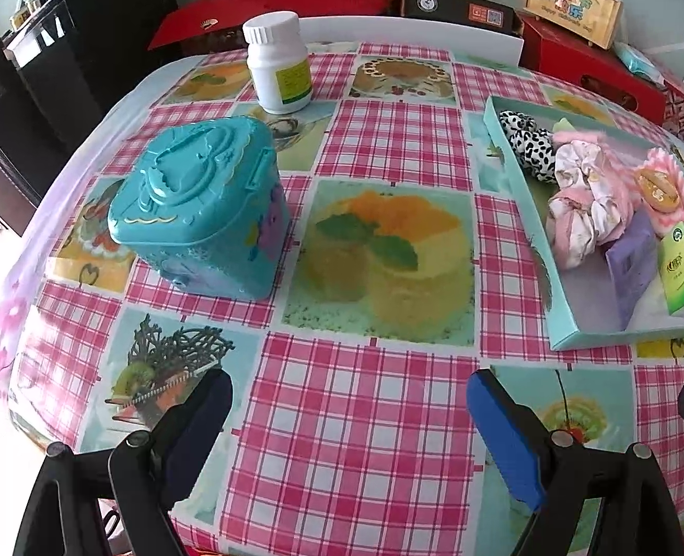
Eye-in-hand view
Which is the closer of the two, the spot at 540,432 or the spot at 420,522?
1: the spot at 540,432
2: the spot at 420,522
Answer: 1
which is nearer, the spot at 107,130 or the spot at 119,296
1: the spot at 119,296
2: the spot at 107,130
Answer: 1
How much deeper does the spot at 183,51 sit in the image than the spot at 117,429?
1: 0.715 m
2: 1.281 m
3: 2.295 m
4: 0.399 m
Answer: 4
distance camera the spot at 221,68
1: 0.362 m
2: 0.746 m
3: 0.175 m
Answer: 1
